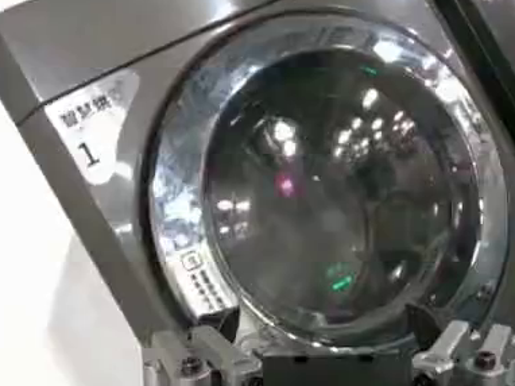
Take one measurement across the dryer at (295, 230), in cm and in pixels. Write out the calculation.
True span ≈ 62.1 cm
Opposite edges: (131, 325), (493, 117)
Span in pixels = sqrt((493 - 131)^2 + (325 - 117)^2) = 418 px
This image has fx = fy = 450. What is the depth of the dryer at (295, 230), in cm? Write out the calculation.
Depth = focal length * true span / span in pixels = 450 * 62.1 / 418 = 66.9 cm
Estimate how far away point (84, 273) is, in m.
1.170
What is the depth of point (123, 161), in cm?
57.2
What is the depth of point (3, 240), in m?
1.127
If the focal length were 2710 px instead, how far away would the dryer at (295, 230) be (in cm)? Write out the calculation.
Depth = focal length * true span / span in pixels = 2710 * 62.1 / 418 = 402.6 cm
